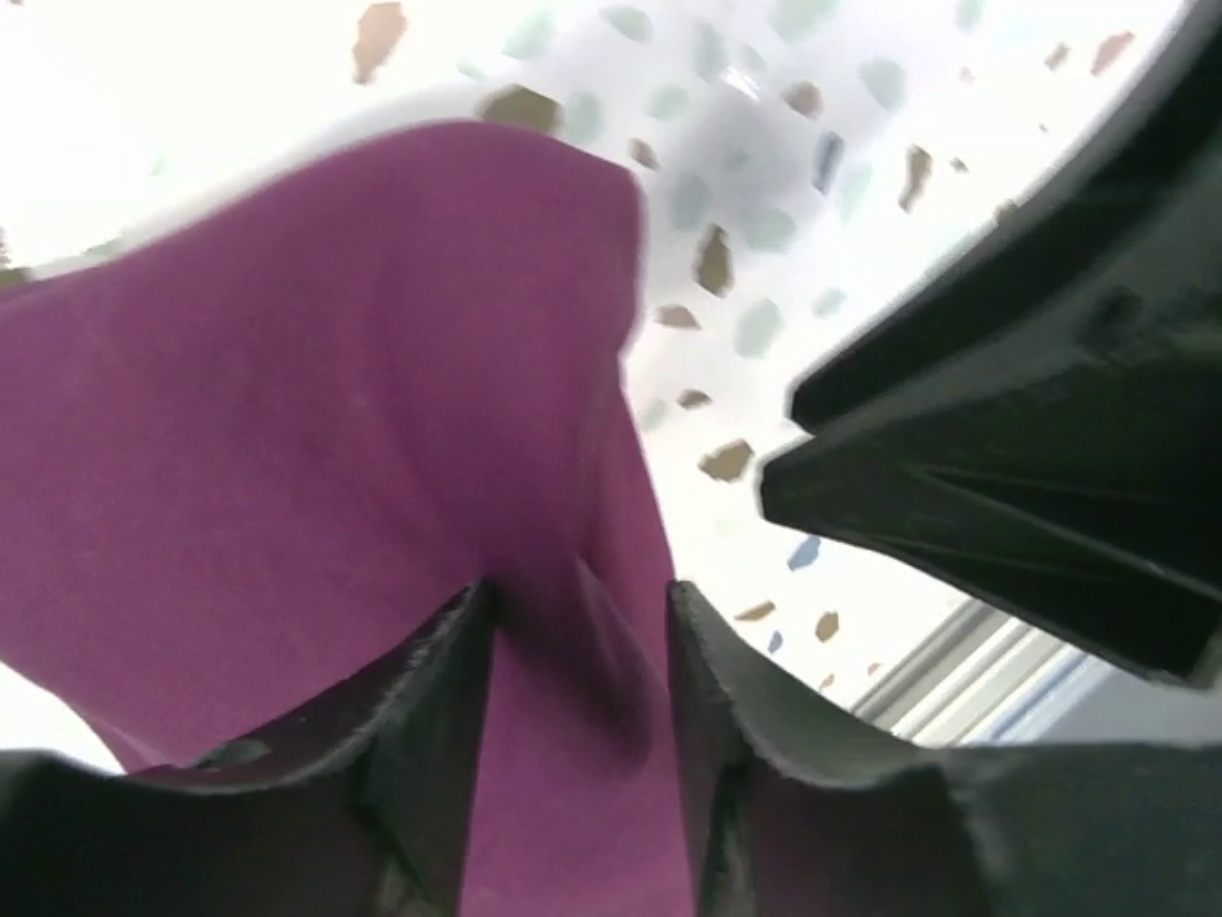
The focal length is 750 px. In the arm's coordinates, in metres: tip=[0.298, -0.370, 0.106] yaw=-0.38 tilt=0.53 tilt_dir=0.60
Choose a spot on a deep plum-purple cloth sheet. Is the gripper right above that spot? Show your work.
Deep plum-purple cloth sheet: pixel (333, 405)
Where the gripper would land: (582, 587)
Error right in the image ≈ -0.043 m
Error up in the image ≈ 0.034 m
Image right, in the arm's axes = (cos(yaw), sin(yaw)) = (cos(-0.38), sin(-0.38)) = (0.929, -0.371)
Image up, in the arm's axes = (-sin(yaw), cos(yaw)) = (0.371, 0.929)
Move = error right · image right + error up · image up = -0.043 · (0.929, -0.371) + 0.034 · (0.371, 0.929) = (-0.027, 0.048) m
New position = tip + move = (0.298, -0.370) + (-0.027, 0.048) = (0.271, -0.322) m
Distance to move = √((-0.027)² + 0.048²) = 0.055 m
Lined up (within 0.02 m)? 0.055 ≥ 0.02, so no
